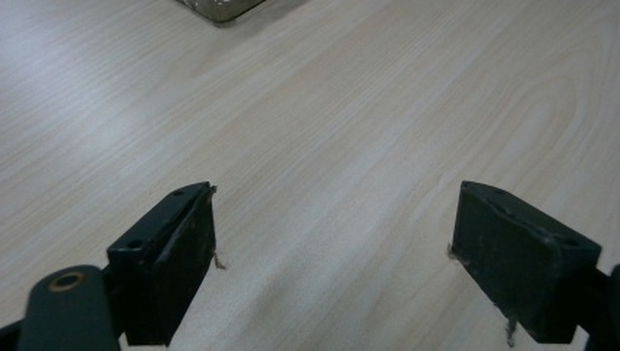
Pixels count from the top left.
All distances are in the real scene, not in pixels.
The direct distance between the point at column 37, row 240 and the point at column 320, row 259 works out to 0.137 m.
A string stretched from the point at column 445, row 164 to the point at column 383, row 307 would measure 0.075 m.
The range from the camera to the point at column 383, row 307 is 0.121 m.
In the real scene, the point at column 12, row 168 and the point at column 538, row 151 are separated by 0.281 m, point to point.
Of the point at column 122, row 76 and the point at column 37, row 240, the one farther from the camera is the point at column 122, row 76.
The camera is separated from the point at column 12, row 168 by 0.178 m.
